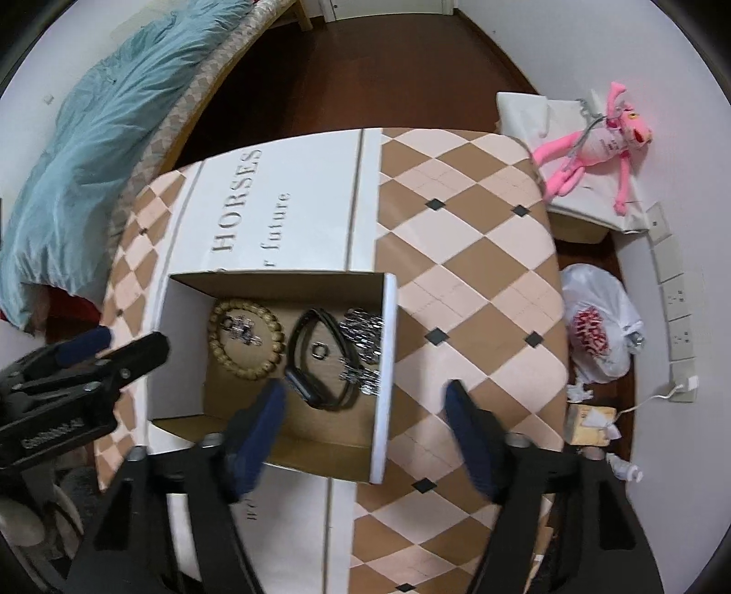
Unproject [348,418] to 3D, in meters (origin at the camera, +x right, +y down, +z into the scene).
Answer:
(-0.011, 0.084, 0.209)

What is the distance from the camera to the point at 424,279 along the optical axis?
0.227m

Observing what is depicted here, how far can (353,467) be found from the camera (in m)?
0.155

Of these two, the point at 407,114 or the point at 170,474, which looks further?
the point at 407,114

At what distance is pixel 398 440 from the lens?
201 mm

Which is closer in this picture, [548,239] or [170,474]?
[170,474]

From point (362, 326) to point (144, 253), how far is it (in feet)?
1.043

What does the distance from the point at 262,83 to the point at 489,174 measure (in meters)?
1.483

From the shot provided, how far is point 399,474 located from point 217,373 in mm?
184

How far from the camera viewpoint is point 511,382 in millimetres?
197

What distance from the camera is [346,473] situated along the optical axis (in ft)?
0.469

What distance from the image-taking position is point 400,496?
18.9cm

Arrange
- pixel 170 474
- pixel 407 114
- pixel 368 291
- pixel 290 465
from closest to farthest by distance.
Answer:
pixel 170 474, pixel 290 465, pixel 368 291, pixel 407 114

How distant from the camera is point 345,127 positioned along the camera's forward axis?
867 mm

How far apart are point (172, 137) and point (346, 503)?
716 millimetres

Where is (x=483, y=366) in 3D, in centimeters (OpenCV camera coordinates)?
(9.4, 4.3, 20.4)

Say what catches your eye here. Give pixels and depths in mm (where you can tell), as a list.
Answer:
- open cardboard box (386, 374): 145 mm
- pink plush toy (589, 141)
- black band (310, 389)
- plastic bag (599, 329): 415 mm
- small ring (319, 350)
- wooden bead bracelet (219, 347)

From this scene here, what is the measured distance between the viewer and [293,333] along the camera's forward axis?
214mm
